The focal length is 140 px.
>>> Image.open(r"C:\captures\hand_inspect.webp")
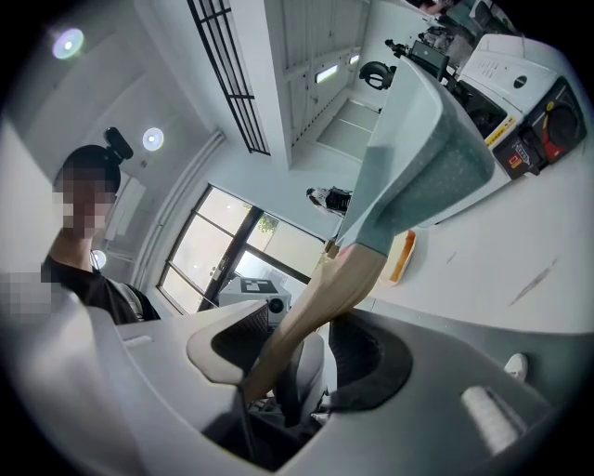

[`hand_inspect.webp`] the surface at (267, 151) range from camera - 3.06 metres
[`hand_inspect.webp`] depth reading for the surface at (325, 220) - 2.92 metres
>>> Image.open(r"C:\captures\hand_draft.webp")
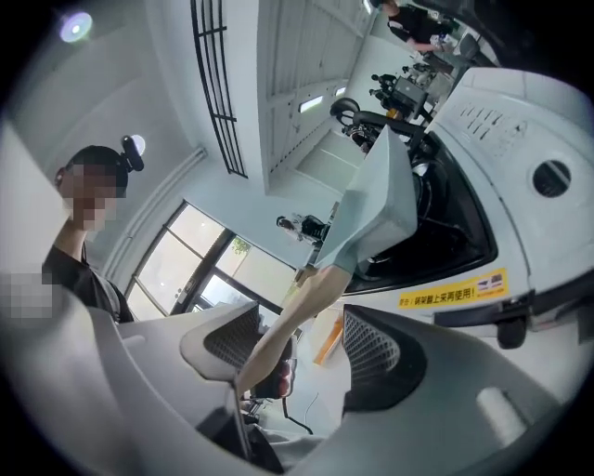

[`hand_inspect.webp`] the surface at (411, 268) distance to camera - 0.25 metres
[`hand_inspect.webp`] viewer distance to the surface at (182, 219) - 3.10 metres
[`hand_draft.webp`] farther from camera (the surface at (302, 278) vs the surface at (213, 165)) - The surface at (213, 165)
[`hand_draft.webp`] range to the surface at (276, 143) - 2.75 metres
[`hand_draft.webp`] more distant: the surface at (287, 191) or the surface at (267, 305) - The surface at (287, 191)
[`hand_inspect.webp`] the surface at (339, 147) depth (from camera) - 3.29 metres
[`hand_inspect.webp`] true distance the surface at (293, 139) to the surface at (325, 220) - 2.11 metres
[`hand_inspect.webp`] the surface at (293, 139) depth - 3.00 metres
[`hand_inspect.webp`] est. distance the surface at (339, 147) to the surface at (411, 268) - 3.96 metres
